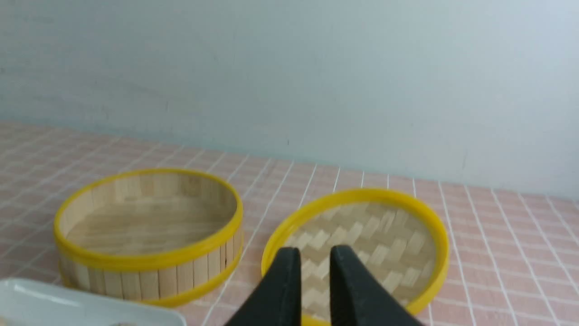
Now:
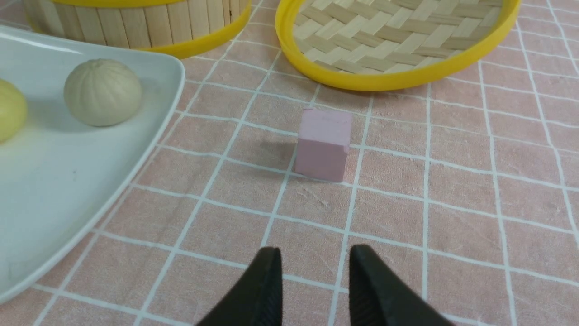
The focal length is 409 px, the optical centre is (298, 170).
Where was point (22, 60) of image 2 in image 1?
[51, 313]
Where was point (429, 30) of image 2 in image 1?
[382, 276]
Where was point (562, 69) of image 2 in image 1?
[496, 302]
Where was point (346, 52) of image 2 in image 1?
[318, 294]
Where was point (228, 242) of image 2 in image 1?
out of view
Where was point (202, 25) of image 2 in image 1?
[202, 276]
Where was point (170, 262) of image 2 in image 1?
out of view
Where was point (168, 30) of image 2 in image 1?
[174, 283]
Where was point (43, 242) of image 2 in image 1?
out of view
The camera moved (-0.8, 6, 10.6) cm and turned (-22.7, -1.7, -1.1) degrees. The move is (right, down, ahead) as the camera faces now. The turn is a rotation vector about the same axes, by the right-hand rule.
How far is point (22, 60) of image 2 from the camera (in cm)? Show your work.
Match in image 1: (51, 313)
Lens distortion: small
With the camera's turn undone = (51, 313) rotated by (22.7, 1.7, 1.1) degrees = (79, 140)
Disparity in y = 140 - 60 = 80 px
Pixels from centre = 140 - 170 = -30 px
Depth = (focal length * move down - pixels from centre * move ahead) / disparity = (409 * 6 - (-30) * 10.6) / 80 = (2454 - (-318)) / 80 = 2772 / 80 = 34.6 cm
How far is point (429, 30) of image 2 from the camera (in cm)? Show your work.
Match in image 1: (382, 276)
Lens distortion: small
With the camera's turn undone = (382, 276) rotated by (22.7, 1.7, 1.1) degrees = (392, 113)
Disparity in y = 113 - 30 = 83 px
Pixels from centre = 113 - 170 = -57 px
Depth = (focal length * move down - pixels from centre * move ahead) / disparity = (409 * 6 - (-57) * 10.6) / 83 = (2454 - (-604.2)) / 83 = 3058.2 / 83 = 36.8 cm
